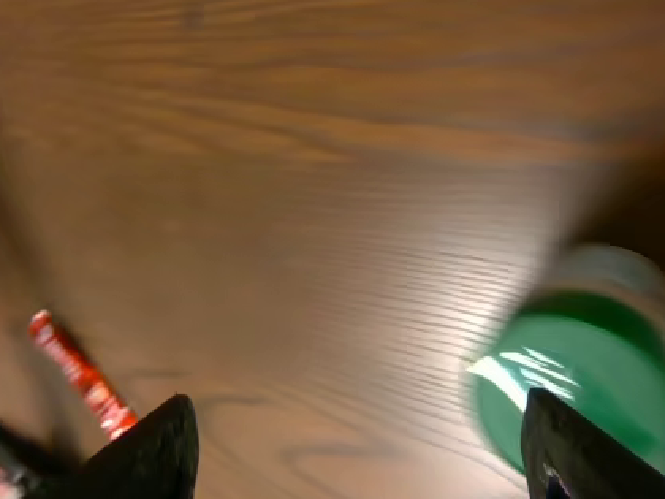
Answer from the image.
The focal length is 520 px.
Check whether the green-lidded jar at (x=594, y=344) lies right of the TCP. Yes.
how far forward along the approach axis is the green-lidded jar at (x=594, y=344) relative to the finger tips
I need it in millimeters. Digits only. 58
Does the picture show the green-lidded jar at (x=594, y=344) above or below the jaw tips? Above.
